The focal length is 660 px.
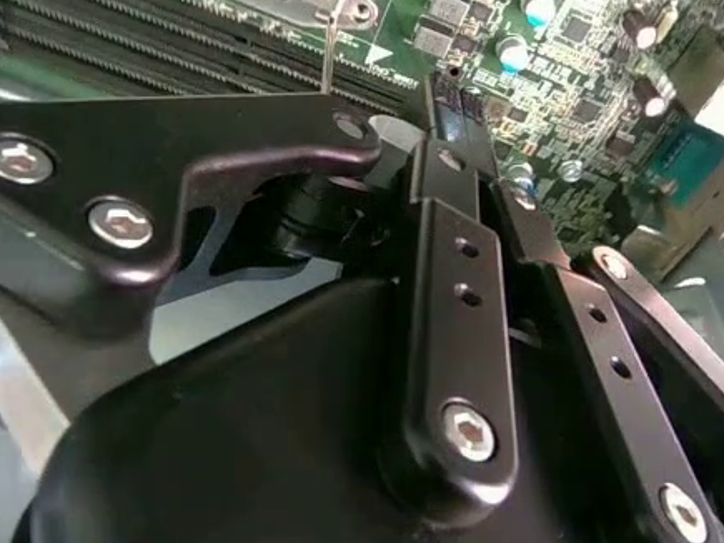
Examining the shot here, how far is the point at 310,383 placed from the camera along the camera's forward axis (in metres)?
0.07

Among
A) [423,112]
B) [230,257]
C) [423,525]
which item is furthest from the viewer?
[423,112]

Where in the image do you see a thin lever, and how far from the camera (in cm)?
(330,47), 19.4 cm

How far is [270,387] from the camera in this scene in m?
0.07

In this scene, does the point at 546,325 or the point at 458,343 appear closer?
the point at 458,343

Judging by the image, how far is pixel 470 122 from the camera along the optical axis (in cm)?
15.5

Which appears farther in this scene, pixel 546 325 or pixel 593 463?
pixel 546 325

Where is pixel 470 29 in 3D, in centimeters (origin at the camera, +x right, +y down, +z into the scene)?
(3.2, -7.1, 18.9)

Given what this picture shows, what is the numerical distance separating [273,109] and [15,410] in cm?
6.2

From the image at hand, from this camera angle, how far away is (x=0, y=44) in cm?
20.2

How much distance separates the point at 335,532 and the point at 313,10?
162mm

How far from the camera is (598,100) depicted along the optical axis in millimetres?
200

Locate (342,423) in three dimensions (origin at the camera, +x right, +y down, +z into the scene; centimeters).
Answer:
(-0.2, 1.6, 7.3)

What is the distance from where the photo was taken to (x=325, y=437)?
0.230ft

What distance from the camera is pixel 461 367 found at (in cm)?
7.7

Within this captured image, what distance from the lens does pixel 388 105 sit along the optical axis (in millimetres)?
206

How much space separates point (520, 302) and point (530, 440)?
0.03 m

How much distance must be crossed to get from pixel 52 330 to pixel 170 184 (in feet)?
0.07
